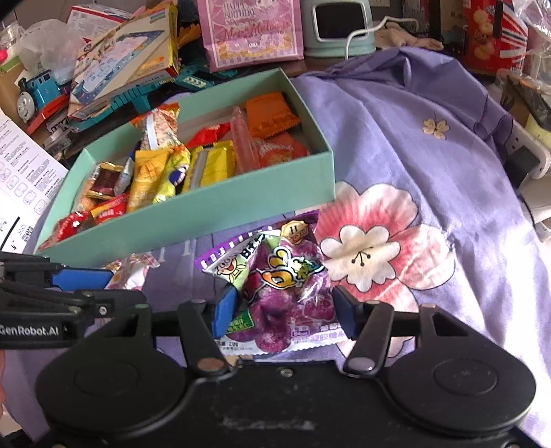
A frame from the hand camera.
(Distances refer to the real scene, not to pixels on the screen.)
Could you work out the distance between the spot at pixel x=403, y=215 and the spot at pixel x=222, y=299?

Approx. 179 mm

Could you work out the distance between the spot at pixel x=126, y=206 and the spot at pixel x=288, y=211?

Approx. 198 mm

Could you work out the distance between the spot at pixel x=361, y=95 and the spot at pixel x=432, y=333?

Approx. 377 mm

